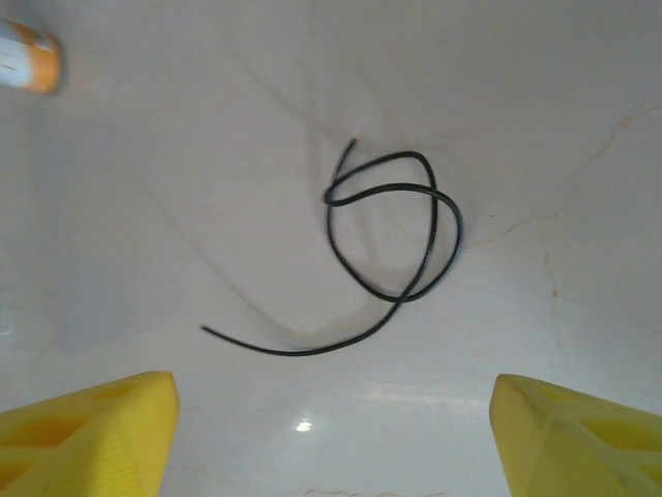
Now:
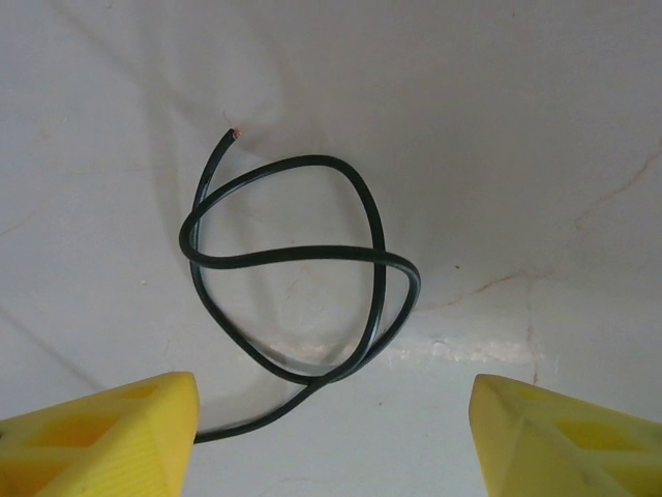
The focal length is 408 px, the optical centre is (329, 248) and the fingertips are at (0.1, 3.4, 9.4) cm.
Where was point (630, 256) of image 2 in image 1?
[610, 198]
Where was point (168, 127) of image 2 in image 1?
[317, 145]
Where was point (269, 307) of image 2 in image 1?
[373, 252]
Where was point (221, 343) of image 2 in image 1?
[342, 278]
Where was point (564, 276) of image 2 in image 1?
[566, 216]
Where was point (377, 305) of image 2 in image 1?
[433, 232]
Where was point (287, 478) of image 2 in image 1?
[383, 380]
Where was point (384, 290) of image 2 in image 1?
[436, 220]
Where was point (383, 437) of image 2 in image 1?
[449, 344]
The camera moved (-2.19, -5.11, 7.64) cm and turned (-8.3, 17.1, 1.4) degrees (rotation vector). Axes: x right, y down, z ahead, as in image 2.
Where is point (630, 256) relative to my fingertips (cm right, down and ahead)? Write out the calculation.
Match in image 1: (610, 198)
Lens distortion: small
Corrected for the turn = (610, 198) rotated by (8.3, -17.1, -1.4) degrees = (460, 143)
Disparity in x = 460 - 630 = -170 px
Pixels from centre = 460 - 329 = 131 px
Depth = (focal length · move right - pixels from centre · move ahead) / disparity = (408 · (-2.19) - 131 · 7.64) / (-170) = (-893.52 - 1000.84) / (-170) = -1894.36 / (-170) = 11.1 cm
Right of the camera = (x - centre x) · depth / focal length = (630 - 329) · 11.1 / 408 = 8.2 cm
Down from the camera = (y - centre y) · depth / focal length = (256 - 248) · 11.1 / 408 = 0.2 cm
Offset = (right, down, depth) - fingertips = (8.2, 0.2, 11.1) - (0.1, 3.4, 9.4) = (8.1, -3.2, 1.7) cm
Between the fingers? no
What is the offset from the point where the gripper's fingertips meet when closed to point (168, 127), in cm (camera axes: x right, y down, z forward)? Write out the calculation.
Match in image 1: (317, 145)
Lens distortion: small
Corrected for the turn = (317, 145) rotated by (8.3, -17.1, -1.4) degrees = (182, 73)
Disparity in y = 73 - 127 = -54 px
Pixels from centre = 73 - 248 = -175 px
Depth = (focal length · move down - pixels from centre · move ahead) / disparity = (408 · (-5.11) - (-175) · 7.64) / (-54) = (-2084.88 - (-1337)) / (-54) = -747.88 / (-54) = 13.8 cm
Right of the camera = (x - centre x) · depth / focal length = (168 - 329) · 13.8 / 408 = -5.4 cm
Down from the camera = (y - centre y) · depth / focal length = (127 - 248) · 13.8 / 408 = -4.1 cm
Offset = (right, down, depth) - fingertips = (-5.4, -4.1, 13.8) - (0.1, 3.4, 9.4) = (-5.5, -7.5, 4.4) cm
Between the fingers? no
